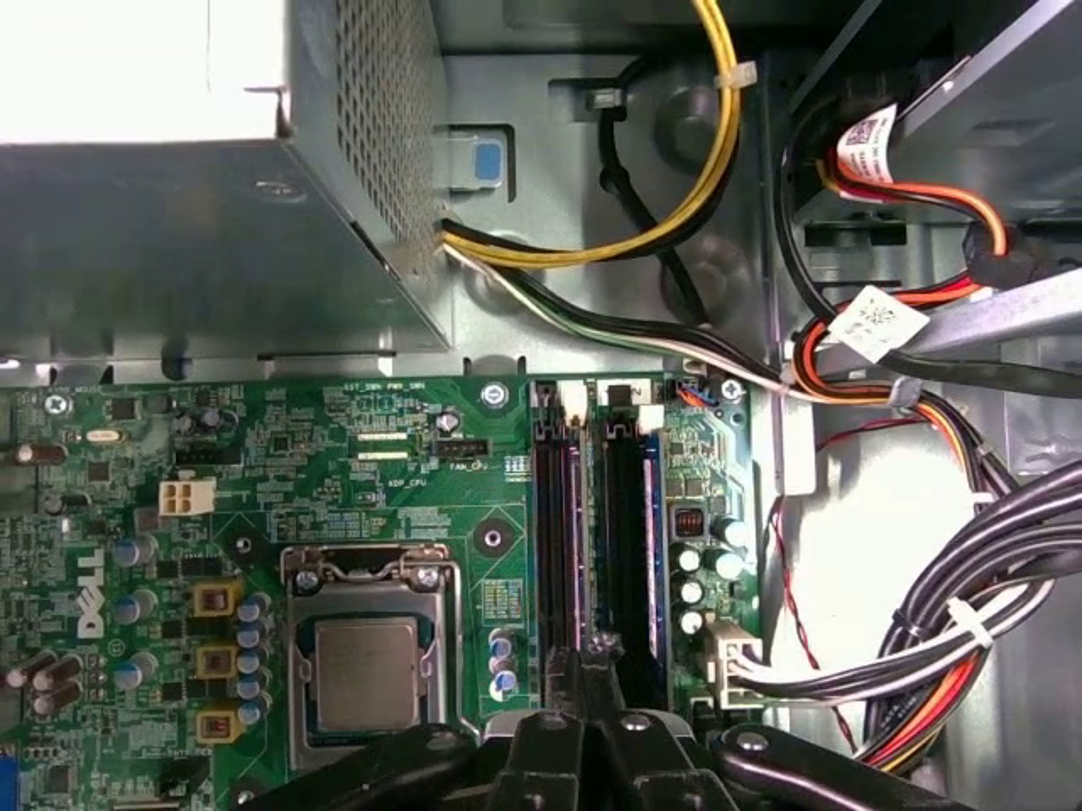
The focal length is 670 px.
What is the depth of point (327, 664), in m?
0.194
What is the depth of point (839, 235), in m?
0.214
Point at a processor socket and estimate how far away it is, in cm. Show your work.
Pixel: (364, 649)
Opposite edges: (364, 619), (367, 732)
Size in pixels = √((367 − 364)² + (732 − 619)²) = 113 px
Physical size ≈ 3.3 cm
Distance from the camera = focal length × physical size / size in pixels = 670 × 3.3 / 113 = 19.6 cm
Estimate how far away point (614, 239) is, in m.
0.219
